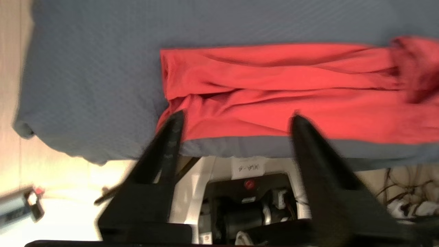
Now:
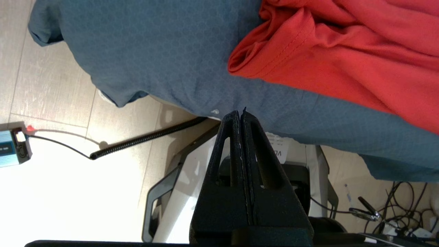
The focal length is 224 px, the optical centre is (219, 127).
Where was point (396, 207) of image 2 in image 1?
[395, 187]
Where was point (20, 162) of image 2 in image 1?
[34, 221]
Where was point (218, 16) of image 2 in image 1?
[139, 106]
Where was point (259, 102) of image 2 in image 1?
[196, 150]
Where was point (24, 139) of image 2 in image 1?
[35, 202]
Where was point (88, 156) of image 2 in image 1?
[93, 203]
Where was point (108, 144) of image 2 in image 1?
[108, 189]
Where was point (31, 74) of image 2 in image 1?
[30, 144]
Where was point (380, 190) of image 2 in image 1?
[376, 173]
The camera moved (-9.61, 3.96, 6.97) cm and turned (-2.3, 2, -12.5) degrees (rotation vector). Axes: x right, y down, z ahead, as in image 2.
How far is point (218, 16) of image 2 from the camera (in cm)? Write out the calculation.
Match in image 1: (139, 106)
Lens distortion: small
Corrected for the turn = (139, 106) rotated by (2.3, -2, 12.5) degrees = (137, 79)
Shift in x = 137 - 218 = -81 px
Pixels from centre = 137 - 219 = -82 px
Depth = (focal length · move right - pixels from centre · move ahead) / shift = (224 · (-9.61) - (-82) · 6.97) / (-81) = (-2152.64 - (-571.54)) / (-81) = -1581.1 / (-81) = 19.5 cm
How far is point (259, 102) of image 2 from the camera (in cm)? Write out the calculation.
Match in image 1: (196, 150)
Lens distortion: small
Corrected for the turn = (196, 150) rotated by (2.3, -2, 12.5) degrees = (185, 135)
Shift in x = 185 - 259 = -74 px
Pixels from centre = 185 - 219 = -34 px
Depth = (focal length · move right - pixels from centre · move ahead) / shift = (224 · (-9.61) - (-34) · 6.97) / (-74) = (-2152.64 - (-236.98)) / (-74) = -1915.66 / (-74) = 25.9 cm
